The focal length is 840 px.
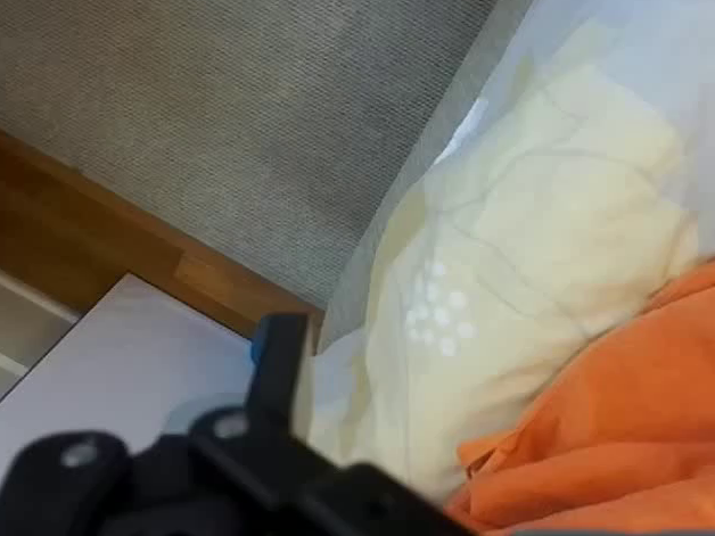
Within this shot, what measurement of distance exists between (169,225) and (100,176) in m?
0.130

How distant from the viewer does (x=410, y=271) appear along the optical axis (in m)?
0.644

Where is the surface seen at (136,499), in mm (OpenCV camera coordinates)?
(-29, 30, 110)

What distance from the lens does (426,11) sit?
3.755ft

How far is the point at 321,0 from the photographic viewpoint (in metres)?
1.159

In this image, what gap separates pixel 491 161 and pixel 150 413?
2.380ft

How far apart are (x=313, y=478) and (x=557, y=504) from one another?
0.464 meters

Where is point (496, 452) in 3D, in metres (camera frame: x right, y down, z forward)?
(0.095, 0.126, 0.568)

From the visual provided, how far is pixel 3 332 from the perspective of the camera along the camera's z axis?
3.971 feet

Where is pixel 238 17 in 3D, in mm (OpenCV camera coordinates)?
(-169, -356, 1187)

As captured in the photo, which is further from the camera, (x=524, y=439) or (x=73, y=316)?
(x=73, y=316)

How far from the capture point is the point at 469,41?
115.0cm

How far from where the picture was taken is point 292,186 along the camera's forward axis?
1.278 m

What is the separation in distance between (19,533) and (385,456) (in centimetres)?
55.7

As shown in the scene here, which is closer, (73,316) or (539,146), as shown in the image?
(539,146)

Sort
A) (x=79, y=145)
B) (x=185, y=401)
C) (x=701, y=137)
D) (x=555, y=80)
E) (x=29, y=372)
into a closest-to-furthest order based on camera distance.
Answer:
(x=701, y=137)
(x=555, y=80)
(x=29, y=372)
(x=185, y=401)
(x=79, y=145)

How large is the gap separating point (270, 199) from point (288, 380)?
46.32 inches

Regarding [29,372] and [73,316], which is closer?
[29,372]

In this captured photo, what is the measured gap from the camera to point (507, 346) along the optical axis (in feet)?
1.919

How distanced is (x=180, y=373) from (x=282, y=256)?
0.791ft

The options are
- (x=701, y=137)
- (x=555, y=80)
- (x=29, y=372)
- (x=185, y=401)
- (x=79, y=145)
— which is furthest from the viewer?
(x=79, y=145)

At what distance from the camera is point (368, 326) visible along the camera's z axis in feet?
2.289

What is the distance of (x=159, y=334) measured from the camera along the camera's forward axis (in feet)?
4.252
